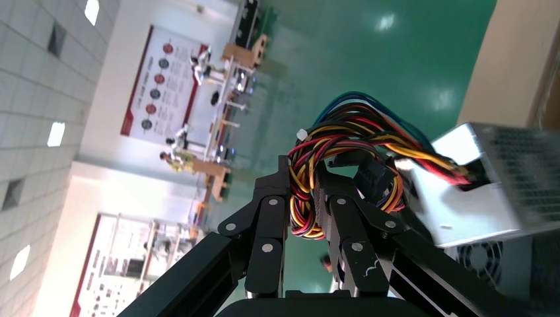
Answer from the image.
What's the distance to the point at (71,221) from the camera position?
6.302 metres
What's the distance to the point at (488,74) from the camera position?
0.464 metres
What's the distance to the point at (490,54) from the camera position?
0.471 metres
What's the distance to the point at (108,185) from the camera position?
6.462 metres
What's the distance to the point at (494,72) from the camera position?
0.452 metres
